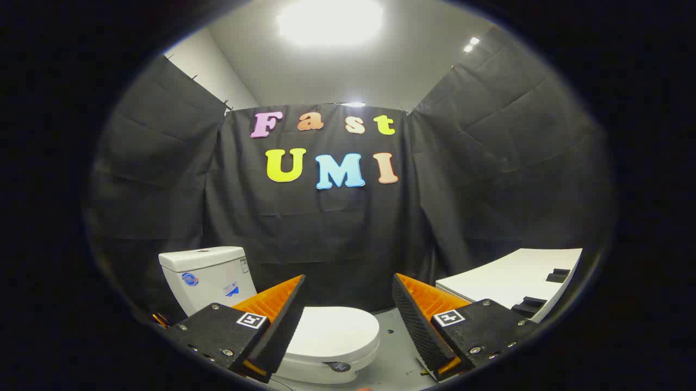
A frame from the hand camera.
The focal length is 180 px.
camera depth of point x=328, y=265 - 1135 mm.
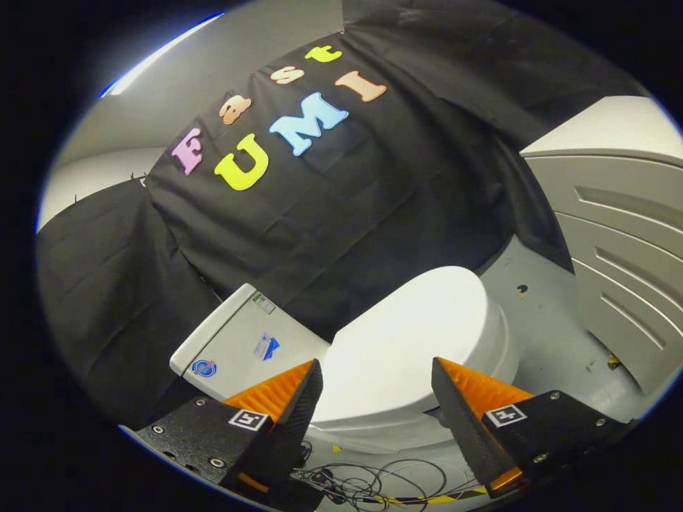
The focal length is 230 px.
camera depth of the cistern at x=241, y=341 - 448 mm.
